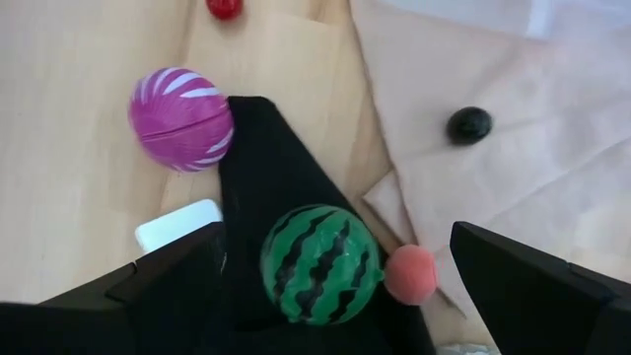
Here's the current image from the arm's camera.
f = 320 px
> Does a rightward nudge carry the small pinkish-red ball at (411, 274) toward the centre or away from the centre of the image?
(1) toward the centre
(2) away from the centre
2
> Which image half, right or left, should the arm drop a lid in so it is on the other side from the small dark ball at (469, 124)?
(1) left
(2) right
1
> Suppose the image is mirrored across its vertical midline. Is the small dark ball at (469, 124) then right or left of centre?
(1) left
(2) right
1
